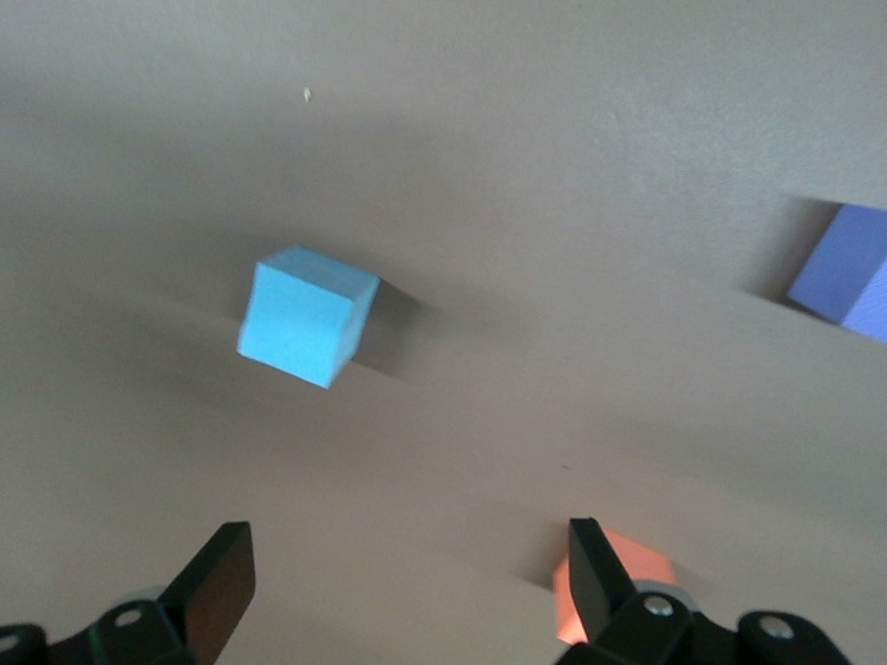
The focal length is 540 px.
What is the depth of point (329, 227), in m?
0.353
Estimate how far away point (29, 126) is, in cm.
35.6
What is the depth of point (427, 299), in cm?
36.1
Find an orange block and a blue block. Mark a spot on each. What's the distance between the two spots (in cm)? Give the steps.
Orange block: pixel (645, 564), depth ≈ 39.1 cm
Blue block: pixel (312, 298), depth ≈ 30.4 cm
Gap in the image plane ≈ 29.1 cm
Depth gap = 39.1 - 30.4 = 8.7 cm
Distance = √(gap in the image plane² + depth gap²) = √(29.1² + 8.7²) = 30.4 cm
